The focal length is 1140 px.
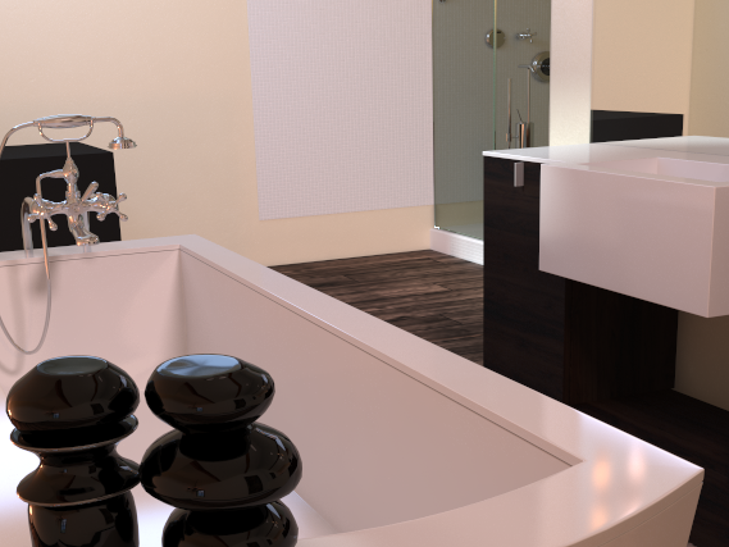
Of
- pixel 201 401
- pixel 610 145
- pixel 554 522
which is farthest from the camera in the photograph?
pixel 610 145

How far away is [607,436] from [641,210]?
1.16 m

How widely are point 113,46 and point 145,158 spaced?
579mm

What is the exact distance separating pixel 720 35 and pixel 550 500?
6.41ft

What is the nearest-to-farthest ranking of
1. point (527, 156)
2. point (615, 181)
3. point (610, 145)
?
1. point (615, 181)
2. point (527, 156)
3. point (610, 145)

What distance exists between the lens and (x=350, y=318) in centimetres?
211

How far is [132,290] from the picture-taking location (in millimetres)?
2968

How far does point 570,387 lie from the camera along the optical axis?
3.02m

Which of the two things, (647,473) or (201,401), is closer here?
(201,401)

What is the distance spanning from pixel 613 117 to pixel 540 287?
0.58 metres

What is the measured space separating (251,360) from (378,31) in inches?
161

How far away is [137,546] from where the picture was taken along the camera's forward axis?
42.9 inches

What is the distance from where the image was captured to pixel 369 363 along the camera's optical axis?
6.27 feet

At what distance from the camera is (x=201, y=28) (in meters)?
5.89

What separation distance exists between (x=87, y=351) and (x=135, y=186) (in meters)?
3.08

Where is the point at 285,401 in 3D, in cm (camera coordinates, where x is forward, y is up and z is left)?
(233, -26, 16)

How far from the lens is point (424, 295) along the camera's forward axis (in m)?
5.41

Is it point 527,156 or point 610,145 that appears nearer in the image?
point 527,156

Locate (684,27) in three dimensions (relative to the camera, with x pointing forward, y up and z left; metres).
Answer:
(2.99, 0.62, -0.81)

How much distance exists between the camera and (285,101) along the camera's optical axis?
614 cm

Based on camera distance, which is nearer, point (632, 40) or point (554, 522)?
point (554, 522)

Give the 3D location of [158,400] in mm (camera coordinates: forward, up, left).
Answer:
(1011, -114, 186)

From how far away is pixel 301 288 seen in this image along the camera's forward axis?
94.0 inches
